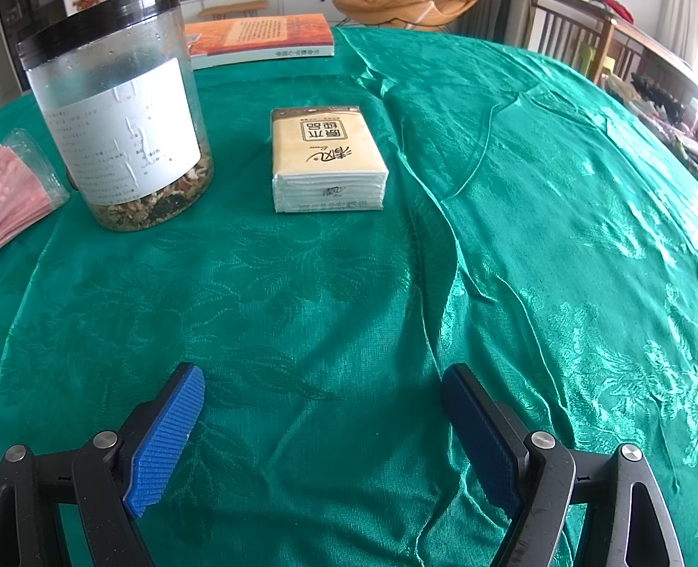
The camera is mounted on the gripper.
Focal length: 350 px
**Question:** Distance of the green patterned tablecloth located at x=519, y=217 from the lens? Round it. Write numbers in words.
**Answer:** Eighteen centimetres.

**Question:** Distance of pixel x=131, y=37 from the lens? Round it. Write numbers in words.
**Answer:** Nine centimetres.

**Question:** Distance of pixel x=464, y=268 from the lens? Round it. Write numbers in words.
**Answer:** Fifteen centimetres.

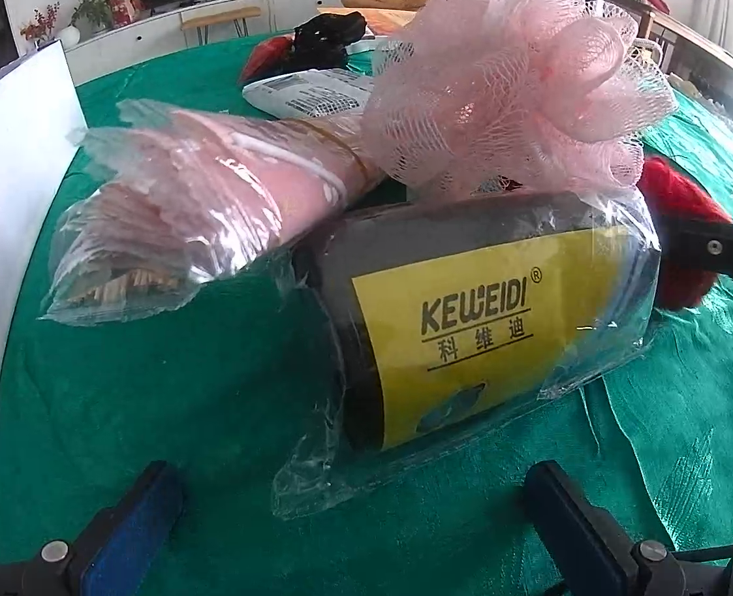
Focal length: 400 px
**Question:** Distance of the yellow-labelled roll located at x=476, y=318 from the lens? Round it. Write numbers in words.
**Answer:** Nine centimetres.

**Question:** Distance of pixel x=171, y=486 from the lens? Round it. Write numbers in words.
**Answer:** Ten centimetres.

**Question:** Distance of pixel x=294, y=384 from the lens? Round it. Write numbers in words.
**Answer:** Fourteen centimetres.

